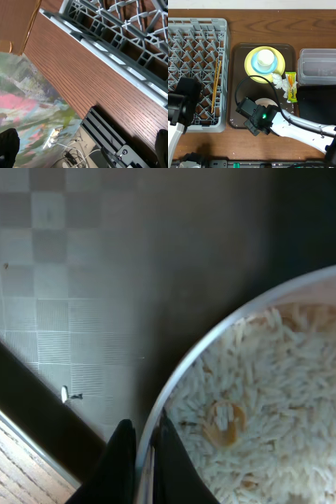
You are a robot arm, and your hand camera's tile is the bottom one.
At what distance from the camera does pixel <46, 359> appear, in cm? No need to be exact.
11 cm

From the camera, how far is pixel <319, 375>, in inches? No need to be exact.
4 in

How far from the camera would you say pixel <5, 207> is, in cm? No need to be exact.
10 cm

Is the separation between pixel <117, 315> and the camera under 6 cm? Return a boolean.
false

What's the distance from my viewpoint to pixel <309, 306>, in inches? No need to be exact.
4 in

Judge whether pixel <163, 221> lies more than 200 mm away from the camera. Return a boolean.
false

